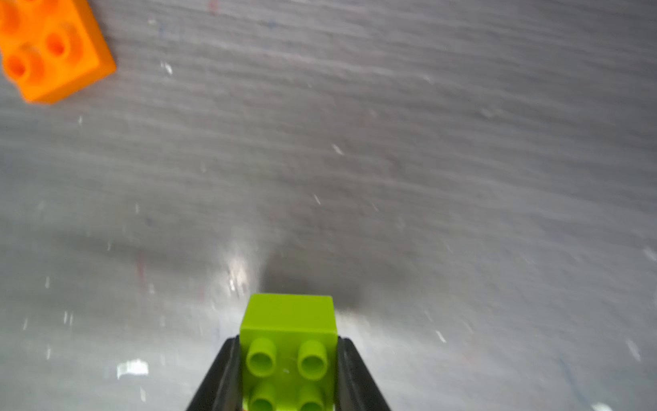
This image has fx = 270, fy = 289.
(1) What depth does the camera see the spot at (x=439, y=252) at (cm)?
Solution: about 11.2 cm
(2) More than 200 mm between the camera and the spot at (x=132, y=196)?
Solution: no
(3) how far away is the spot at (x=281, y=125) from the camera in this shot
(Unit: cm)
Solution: about 9.8 cm
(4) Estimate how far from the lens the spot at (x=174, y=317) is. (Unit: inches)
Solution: about 4.5 in
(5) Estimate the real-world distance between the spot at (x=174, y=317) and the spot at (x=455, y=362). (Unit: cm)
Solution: about 12.4 cm
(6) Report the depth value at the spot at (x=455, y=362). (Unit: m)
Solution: about 0.125 m
